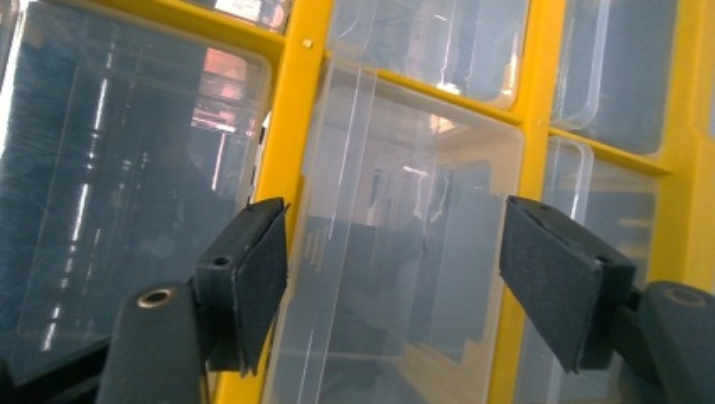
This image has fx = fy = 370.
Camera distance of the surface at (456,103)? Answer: Roughly 135 mm.
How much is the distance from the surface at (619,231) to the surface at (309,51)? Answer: Roughly 164 mm.
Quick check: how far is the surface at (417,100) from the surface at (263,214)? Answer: Roughly 75 mm.
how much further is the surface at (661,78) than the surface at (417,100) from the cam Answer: Roughly 54 mm.
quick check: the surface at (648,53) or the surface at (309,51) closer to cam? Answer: The surface at (309,51).
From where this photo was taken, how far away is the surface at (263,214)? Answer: Roughly 82 mm.
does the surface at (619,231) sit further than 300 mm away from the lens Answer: No.
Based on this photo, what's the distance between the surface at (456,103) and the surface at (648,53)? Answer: Roughly 126 mm.
